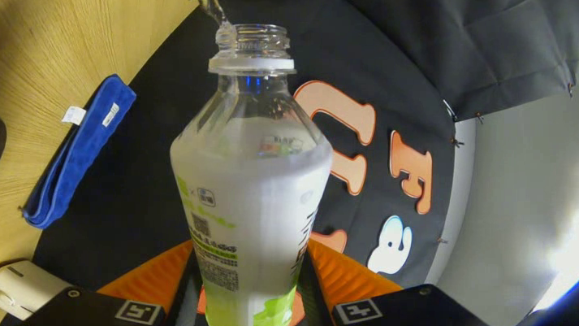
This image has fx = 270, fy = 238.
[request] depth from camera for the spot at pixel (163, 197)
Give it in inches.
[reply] 18.0 in
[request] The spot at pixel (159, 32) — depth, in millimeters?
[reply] 418 mm
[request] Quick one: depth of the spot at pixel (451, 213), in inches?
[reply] 42.1 in
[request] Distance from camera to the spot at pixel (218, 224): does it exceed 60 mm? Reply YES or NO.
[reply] YES
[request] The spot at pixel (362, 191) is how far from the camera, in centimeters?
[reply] 71.4 cm
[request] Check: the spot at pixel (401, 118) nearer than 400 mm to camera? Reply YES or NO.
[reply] NO
